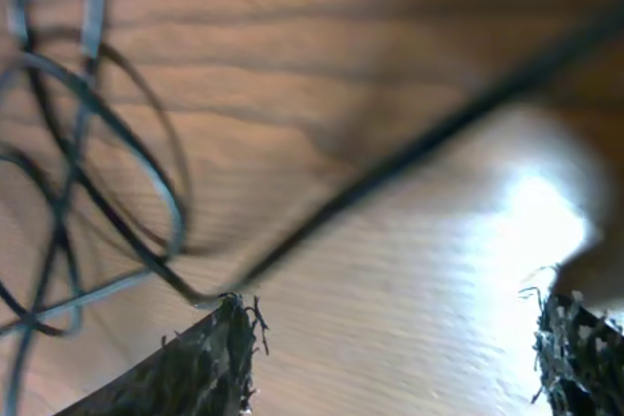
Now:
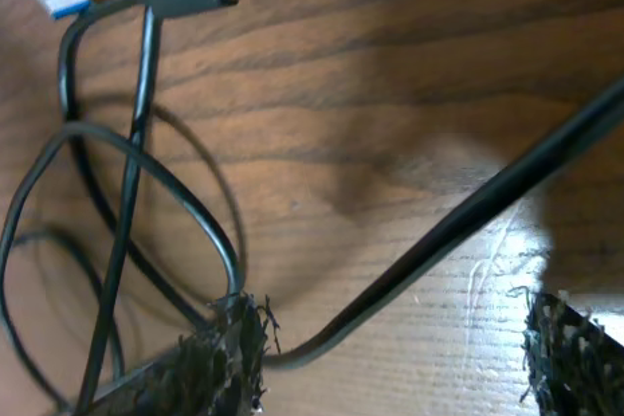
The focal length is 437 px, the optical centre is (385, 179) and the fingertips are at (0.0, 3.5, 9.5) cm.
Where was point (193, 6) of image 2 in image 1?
out of view
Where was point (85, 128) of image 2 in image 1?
[38, 61]
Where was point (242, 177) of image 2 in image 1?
[190, 127]
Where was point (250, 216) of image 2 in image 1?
[198, 164]
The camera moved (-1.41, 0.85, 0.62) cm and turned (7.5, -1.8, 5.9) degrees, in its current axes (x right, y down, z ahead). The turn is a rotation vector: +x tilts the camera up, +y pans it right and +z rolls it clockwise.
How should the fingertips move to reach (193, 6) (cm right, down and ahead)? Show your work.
In image 1: out of view, so can't triangulate
Estimated depth ≈ 10.9 cm
Right of the camera = (x - centre x) × depth / focal length = (193 - 385) × 10.9 / 437 = -4.8 cm
Down from the camera = (y - centre y) × depth / focal length = (6 - 179) × 10.9 / 437 = -4.3 cm
Offset = (right, down, depth) - fingertips = (-4.8, -4.3, 10.9) - (0.0, 3.5, 9.5) = (-4.8, -7.8, 1.4) cm
If I closed now, would that point be between the fingertips? no
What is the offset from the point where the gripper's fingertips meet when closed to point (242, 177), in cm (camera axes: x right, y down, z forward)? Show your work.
In image 1: (190, 127)
Lens distortion: small
With the camera's turn undone = (190, 127) rotated by (-7.5, 1.8, -5.9) degrees = (206, 204)
Shift in x = 206 - 242 = -36 px
Pixels from centre = 206 - 385 = -179 px
Depth = (focal length × move right - pixels from centre × move ahead) / shift = (437 × (-1.41) - (-179) × 0.62) / (-36) = (-616.17 - (-110.98)) / (-36) = -505.19 / (-36) = 14.0 cm
Right of the camera = (x - centre x) × depth / focal length = (242 - 385) × 14.0 / 437 = -4.6 cm
Down from the camera = (y - centre y) × depth / focal length = (177 - 179) × 14.0 / 437 = -0.1 cm
Offset = (right, down, depth) - fingertips = (-4.6, -0.1, 14.0) - (0.0, 3.5, 9.5) = (-4.6, -3.6, 4.5) cm
If I closed now, would that point be between the fingertips? no
